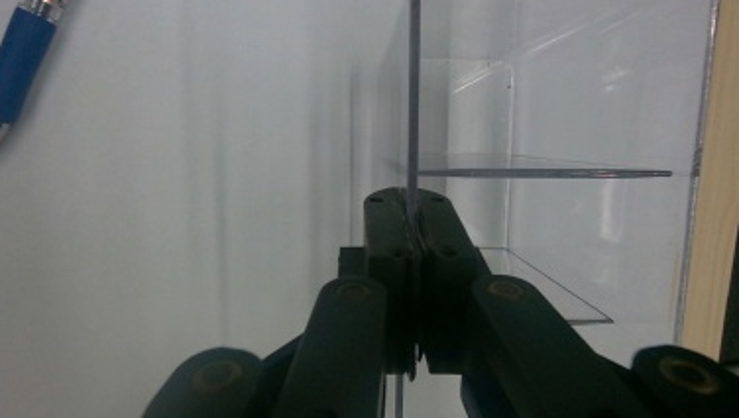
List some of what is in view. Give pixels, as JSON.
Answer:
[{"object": "clear plastic box", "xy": [557, 112]}]

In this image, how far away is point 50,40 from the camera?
14.9 cm

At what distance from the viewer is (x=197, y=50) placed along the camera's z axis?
0.170 metres

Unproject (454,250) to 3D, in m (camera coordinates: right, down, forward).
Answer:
(0.016, 0.008, 0.080)

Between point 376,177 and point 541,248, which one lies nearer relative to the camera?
point 376,177

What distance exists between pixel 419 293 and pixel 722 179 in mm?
350

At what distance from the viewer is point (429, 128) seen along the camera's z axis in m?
0.203

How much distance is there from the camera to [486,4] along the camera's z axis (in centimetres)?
20.0

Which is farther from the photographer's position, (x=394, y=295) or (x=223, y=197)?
(x=223, y=197)

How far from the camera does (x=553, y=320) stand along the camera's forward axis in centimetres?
6.4

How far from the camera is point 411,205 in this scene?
0.303 feet

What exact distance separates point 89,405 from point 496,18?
24.8cm

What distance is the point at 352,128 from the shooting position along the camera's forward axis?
19.7 centimetres

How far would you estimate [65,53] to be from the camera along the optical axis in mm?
154

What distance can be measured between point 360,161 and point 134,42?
10.4 cm

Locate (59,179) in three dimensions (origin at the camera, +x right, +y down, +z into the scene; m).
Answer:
(-0.118, -0.011, 0.160)

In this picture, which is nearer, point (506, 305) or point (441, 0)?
point (506, 305)

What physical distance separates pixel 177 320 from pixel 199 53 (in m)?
0.112
